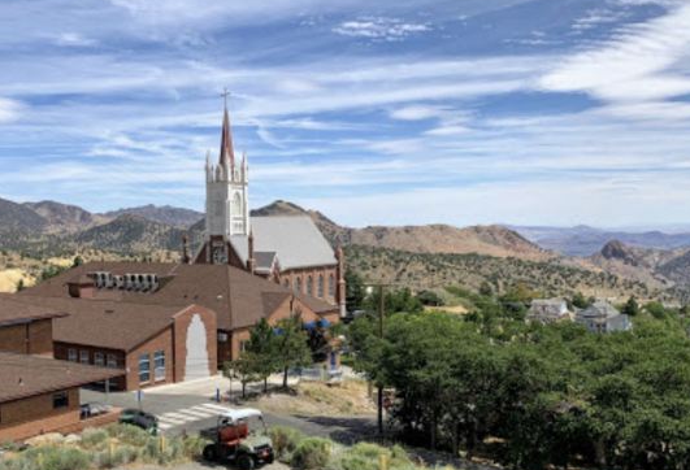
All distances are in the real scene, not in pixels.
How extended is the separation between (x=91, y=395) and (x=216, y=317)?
1189 centimetres

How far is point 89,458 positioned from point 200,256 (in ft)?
171

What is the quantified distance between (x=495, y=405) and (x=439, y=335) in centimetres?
545

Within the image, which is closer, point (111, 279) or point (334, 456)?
point (334, 456)

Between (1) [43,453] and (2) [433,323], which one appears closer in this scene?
(1) [43,453]

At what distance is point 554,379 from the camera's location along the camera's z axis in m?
28.9

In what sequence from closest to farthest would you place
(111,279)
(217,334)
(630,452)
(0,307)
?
(630,452)
(0,307)
(217,334)
(111,279)

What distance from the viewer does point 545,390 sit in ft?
95.2

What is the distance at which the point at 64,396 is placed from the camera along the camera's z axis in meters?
28.9

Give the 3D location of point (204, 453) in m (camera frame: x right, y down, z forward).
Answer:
(-5.28, 8.24, 24.39)

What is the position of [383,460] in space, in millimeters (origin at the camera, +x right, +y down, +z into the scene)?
(1328, 7735, 22473)

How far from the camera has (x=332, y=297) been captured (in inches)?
3142

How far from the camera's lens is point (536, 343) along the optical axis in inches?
1502

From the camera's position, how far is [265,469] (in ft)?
77.0

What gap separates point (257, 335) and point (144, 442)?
1634 cm

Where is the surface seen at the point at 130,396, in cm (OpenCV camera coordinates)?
(-1348, 1018, 4066)

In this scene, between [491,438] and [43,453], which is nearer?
[43,453]

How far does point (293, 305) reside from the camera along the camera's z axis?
185 feet

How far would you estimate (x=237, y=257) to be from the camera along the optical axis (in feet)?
230

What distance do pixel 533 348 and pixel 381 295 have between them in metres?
9.53

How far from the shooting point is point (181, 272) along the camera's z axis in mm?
60185

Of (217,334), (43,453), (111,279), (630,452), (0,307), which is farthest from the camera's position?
(111,279)

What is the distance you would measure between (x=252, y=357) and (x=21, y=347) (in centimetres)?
1324
